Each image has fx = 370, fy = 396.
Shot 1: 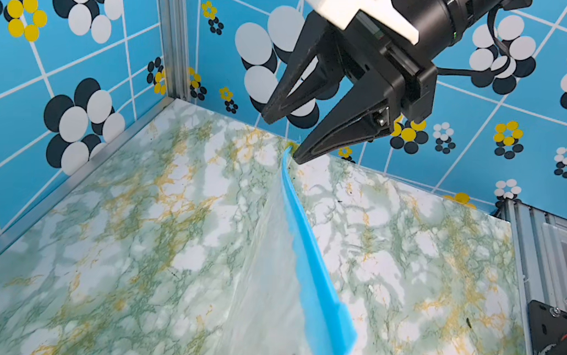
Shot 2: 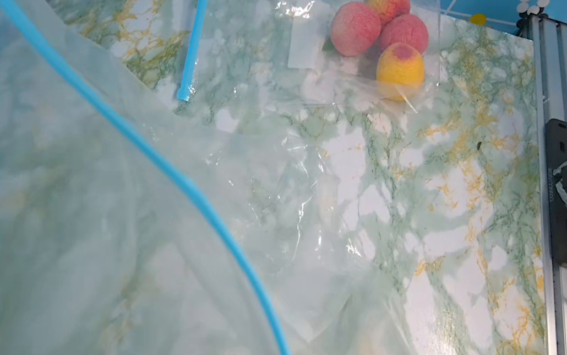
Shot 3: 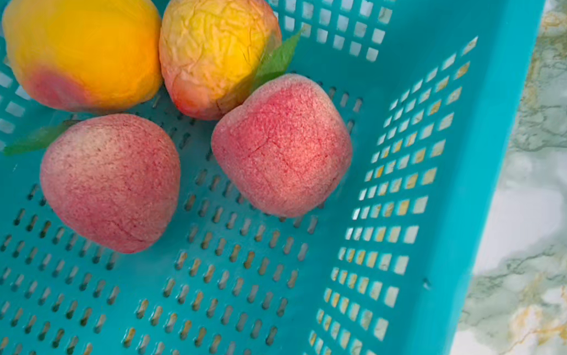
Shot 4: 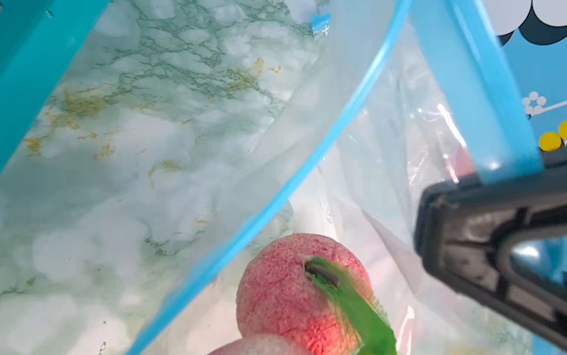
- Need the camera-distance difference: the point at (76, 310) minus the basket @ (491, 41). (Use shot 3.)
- Just about 3in.
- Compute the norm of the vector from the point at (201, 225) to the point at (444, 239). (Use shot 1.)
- My estimate is 16in.
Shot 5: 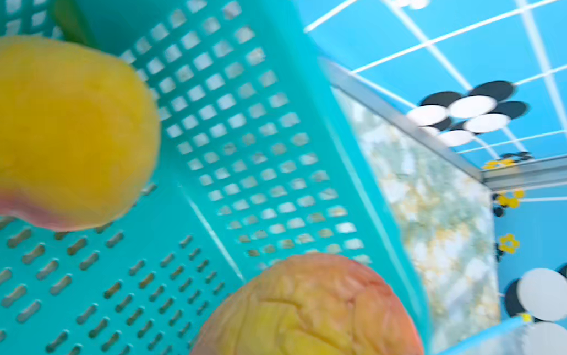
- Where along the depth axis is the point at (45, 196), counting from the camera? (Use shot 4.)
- 8in, roughly.
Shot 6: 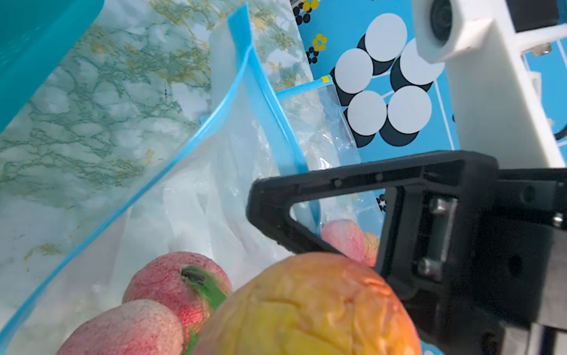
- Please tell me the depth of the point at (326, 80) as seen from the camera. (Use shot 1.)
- The depth is 11in.
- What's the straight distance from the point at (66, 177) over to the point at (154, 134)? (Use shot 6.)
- Straight line: 4in.
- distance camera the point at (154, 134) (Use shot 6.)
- Looks like 15in.
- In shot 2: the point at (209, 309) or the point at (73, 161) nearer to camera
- Should be the point at (209, 309).
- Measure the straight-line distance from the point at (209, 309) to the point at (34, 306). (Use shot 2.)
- Straight line: 6in.
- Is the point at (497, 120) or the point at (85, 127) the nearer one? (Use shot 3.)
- The point at (497, 120), I think.
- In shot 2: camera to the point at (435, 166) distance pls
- That's 18in.
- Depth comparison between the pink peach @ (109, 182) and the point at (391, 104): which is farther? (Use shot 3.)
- I'd go with the point at (391, 104).
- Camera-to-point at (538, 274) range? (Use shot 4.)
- Somewhere near 3in.
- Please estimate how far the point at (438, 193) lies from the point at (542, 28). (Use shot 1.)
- Looks like 13in.
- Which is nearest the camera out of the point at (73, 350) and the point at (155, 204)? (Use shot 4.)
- The point at (73, 350) is nearer the lens.
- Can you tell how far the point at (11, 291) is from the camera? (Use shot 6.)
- The point at (11, 291) sits about 10in away.
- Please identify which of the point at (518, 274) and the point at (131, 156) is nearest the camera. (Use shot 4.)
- Going with the point at (518, 274).
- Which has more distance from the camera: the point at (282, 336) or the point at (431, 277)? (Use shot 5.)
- The point at (431, 277) is further.
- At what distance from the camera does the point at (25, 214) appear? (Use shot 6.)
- 11in.
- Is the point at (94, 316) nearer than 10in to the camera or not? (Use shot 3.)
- Yes.
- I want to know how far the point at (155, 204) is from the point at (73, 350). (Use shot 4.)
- Looks like 3in.
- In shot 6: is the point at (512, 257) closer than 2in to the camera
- No.
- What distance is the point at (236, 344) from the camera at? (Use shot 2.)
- Depth: 14in.
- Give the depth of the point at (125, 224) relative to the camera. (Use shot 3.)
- It's 7in away.
